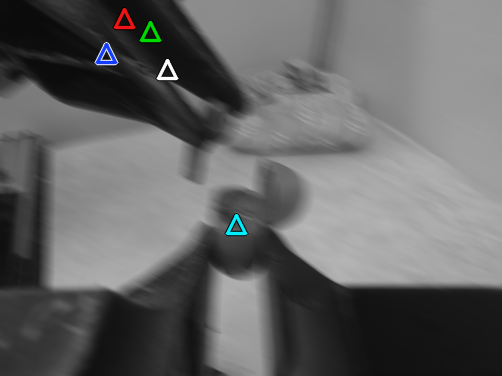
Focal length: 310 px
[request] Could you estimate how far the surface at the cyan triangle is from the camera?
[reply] 12.3cm or so.
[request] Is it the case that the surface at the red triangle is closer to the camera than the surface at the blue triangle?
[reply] Nope
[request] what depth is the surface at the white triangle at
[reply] I'd estimate 11.9cm.
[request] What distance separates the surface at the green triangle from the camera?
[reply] 10.6cm, roughly.
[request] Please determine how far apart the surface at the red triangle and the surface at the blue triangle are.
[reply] 3.0cm or so.
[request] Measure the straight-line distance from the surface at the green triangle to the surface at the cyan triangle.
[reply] Roughly 7.7cm in a straight line.
